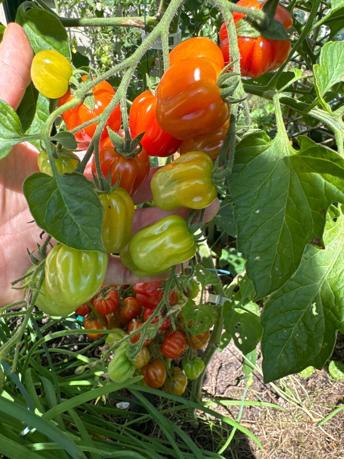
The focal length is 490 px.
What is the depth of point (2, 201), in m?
0.454
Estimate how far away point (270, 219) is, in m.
0.324
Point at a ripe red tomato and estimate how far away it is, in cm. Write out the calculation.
Pixel: (190, 100)
Endpoints: (190, 58), (190, 137)
Size in pixels = 137 - 58 = 79 px
Real size ≈ 5.0 cm
Depth = focal length · real size / size in pixels = 490 · 5.0 / 79 = 31.0 cm
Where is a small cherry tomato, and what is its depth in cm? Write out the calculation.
Pixel: (151, 126)
Endpoints: (138, 96), (164, 157)
Size in pixels = √((164 - 138)² + (157 - 96)²) = 66 px
Real size ≈ 5.0 cm
Depth = focal length · real size / size in pixels = 490 · 5.0 / 66 = 37.1 cm
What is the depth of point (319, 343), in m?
0.369
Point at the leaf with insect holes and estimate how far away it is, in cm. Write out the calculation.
Pixel: (198, 317)
Endpoints: (182, 315), (217, 319)
Size in pixels = √((217 - 182)² + (319 - 315)²) = 35 px
Real size ≈ 4.1 cm
Depth = focal length · real size / size in pixels = 490 · 4.1 / 35 = 57.4 cm
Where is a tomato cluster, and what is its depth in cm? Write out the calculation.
Pixel: (151, 349)
Endpoints: (96, 294), (195, 378)
Size in pixels = √((195 - 96)² + (378 - 294)²) = 130 px
Real size ≈ 16.6 cm
Depth = focal length · real size / size in pixels = 490 · 16.6 / 130 = 62.6 cm
